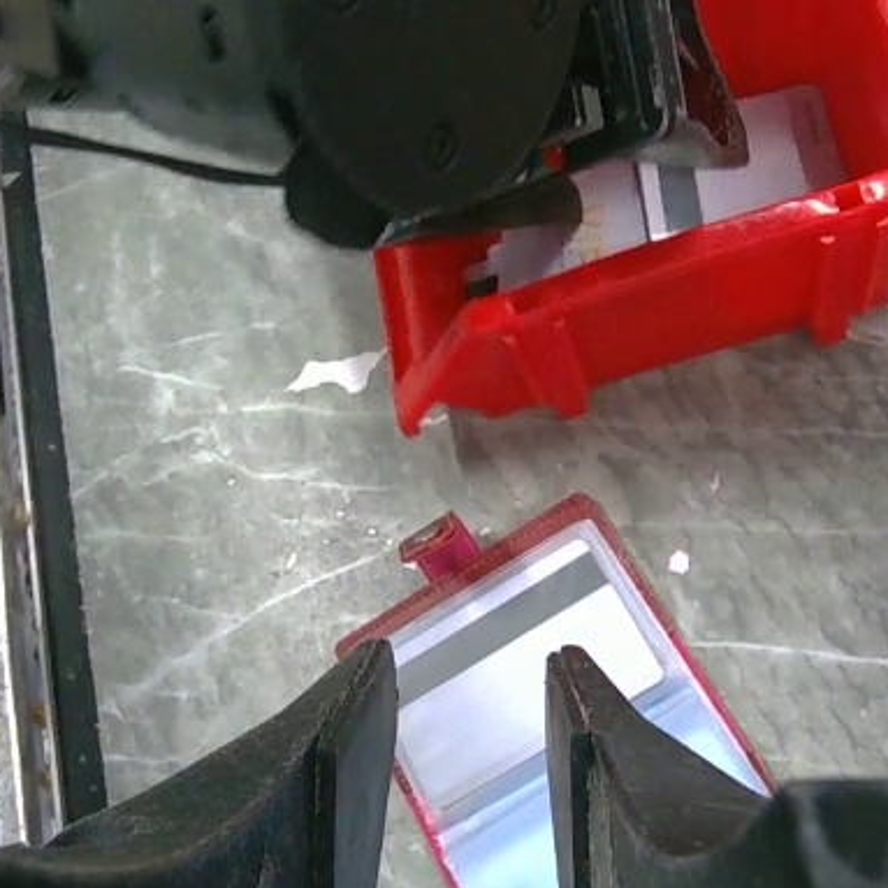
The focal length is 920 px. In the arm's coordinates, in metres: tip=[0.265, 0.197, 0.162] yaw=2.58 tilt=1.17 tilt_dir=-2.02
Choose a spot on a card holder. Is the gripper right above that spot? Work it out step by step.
Card holder: pixel (638, 638)
Spot straight below the gripper: (615, 728)
Gap right in the image: about 0.009 m
Gap up in the image: about 0.027 m
Image right, in the arm's axes = (cos(yaw), sin(yaw)) = (cos(2.58), sin(2.58)) = (-0.846, 0.533)
Image up, in the arm's axes = (-sin(yaw), cos(yaw)) = (-0.533, -0.846)
Move = gap right * image right + gap up * image up = 0.009 * (-0.846, 0.533) + 0.027 * (-0.533, -0.846) = (-0.022, -0.018) m
Goal = tip + move = (0.265, 0.197) + (-0.022, -0.018) = (0.243, 0.179) m
Length of the move = sqrt((-0.022)^2 + (-0.018)^2) = 0.028 m
Lined up (within 0.02 m)? 0.028 >= 0.02, so no
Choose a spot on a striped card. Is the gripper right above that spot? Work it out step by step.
Striped card: pixel (522, 608)
Spot straight below the gripper: (615, 728)
Gap right in the image: about -0.029 m
Gap up in the image: about 0.039 m
Image right, in the arm's axes = (cos(yaw), sin(yaw)) = (cos(2.58), sin(2.58)) = (-0.846, 0.533)
Image up, in the arm's axes = (-sin(yaw), cos(yaw)) = (-0.533, -0.846)
Move = gap right * image right + gap up * image up = -0.029 * (-0.846, 0.533) + 0.039 * (-0.533, -0.846) = (0.004, -0.048) m
Goal = tip + move = (0.265, 0.197) + (0.004, -0.048) = (0.269, 0.149) m
Length of the move = sqrt(0.004^2 + (-0.048)^2) = 0.048 m
Lined up (within 0.02 m)? 0.048 >= 0.02, so no
